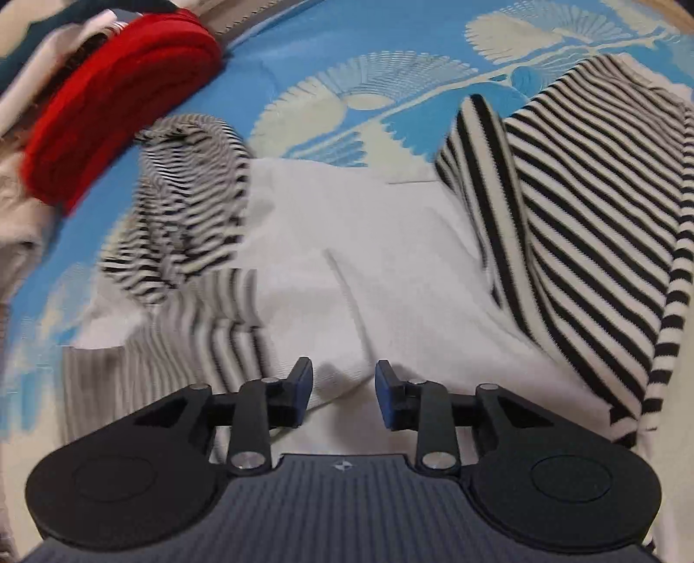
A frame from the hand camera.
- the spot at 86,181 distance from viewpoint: 571 mm
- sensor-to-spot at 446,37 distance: 293 mm
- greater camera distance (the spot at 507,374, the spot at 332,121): the spot at 332,121
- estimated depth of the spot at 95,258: 404 mm
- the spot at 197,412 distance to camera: 72 mm
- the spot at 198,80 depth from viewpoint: 527 mm
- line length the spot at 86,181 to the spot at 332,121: 690 mm
